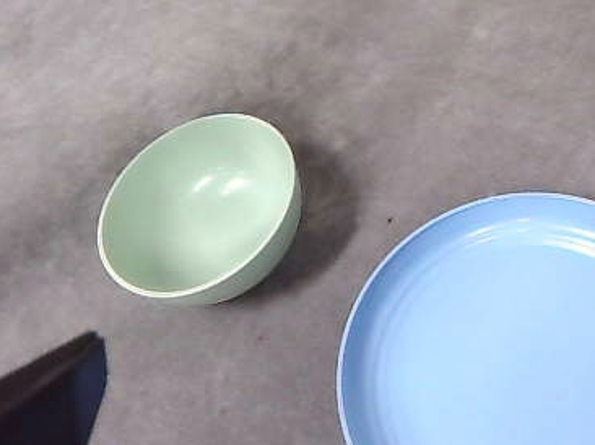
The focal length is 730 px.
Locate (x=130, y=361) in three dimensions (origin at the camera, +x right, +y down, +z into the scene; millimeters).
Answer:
(-107, 89, 496)

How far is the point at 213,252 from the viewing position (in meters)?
0.51

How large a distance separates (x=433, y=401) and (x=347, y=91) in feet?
0.83

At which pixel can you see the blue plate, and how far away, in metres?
(532, 377), 0.384 metres

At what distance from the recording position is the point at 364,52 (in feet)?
1.86

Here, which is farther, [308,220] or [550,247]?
[308,220]

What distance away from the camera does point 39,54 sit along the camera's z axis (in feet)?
2.38

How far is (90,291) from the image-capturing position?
1.780ft

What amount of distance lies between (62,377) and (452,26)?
493 mm

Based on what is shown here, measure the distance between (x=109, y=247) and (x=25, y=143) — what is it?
0.726 ft

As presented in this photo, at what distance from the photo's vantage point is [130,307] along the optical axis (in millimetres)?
520

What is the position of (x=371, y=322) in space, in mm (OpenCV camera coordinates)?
(42, 57, 422)

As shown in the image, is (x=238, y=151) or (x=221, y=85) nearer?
(x=238, y=151)

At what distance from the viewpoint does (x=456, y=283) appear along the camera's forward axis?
1.398 ft

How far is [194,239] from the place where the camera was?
0.52 m

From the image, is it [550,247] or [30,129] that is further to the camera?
[30,129]

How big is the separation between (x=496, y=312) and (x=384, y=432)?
0.09 m

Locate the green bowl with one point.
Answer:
[200,207]

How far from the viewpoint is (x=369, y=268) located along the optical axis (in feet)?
1.52
